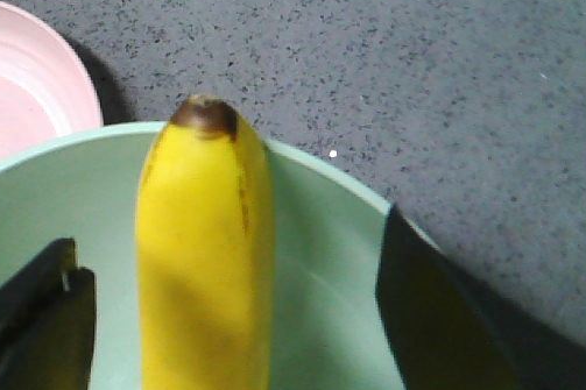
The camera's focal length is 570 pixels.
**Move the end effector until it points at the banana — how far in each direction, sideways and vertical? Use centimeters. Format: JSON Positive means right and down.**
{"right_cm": -0.7, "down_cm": -0.2}

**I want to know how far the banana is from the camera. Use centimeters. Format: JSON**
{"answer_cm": 13.8}

